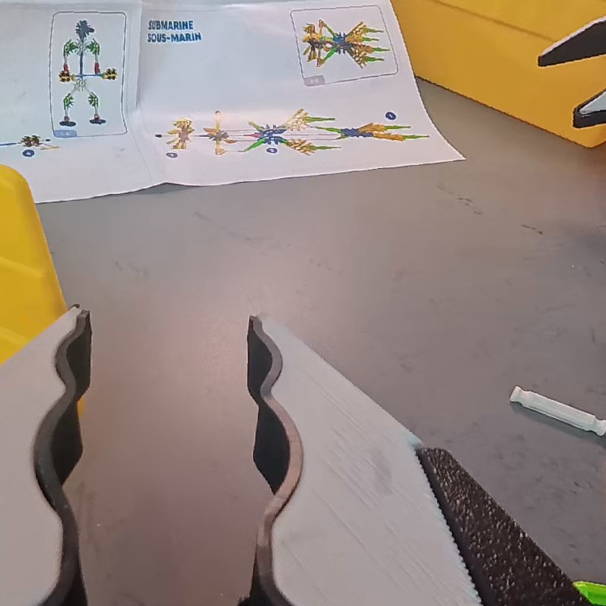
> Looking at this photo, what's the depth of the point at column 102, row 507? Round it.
About 19 cm.
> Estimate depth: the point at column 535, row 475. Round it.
About 23 cm.
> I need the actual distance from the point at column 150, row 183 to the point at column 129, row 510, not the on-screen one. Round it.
About 21 cm.
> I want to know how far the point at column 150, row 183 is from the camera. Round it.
About 35 cm.
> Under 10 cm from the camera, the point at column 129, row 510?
No.
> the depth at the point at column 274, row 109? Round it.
About 42 cm.
